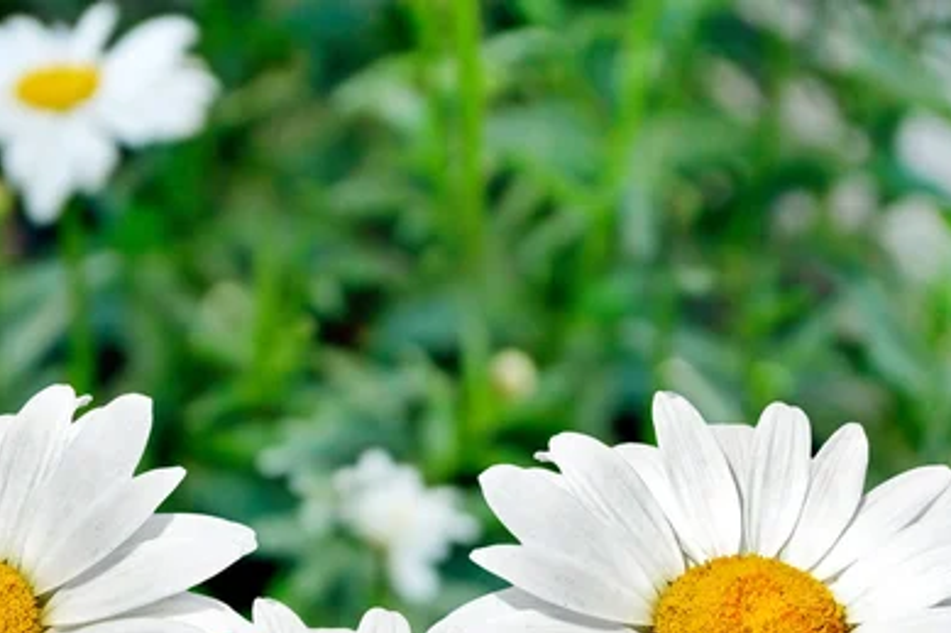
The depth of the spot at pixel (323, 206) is 79.7 cm.
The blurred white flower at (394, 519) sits 64.9 cm from the camera.
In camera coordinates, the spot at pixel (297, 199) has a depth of 81.8 cm.
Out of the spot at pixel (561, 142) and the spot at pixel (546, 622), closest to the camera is the spot at pixel (546, 622).
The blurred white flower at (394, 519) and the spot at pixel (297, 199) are 19.5 cm apart.
